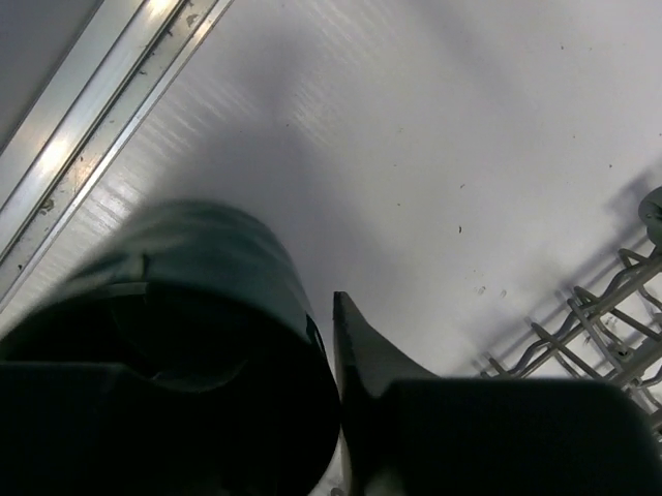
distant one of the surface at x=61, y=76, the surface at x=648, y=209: the surface at x=648, y=209
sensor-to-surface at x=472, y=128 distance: 7 inches
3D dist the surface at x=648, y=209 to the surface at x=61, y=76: 10 inches
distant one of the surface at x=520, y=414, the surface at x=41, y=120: the surface at x=41, y=120
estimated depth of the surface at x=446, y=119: 7 inches
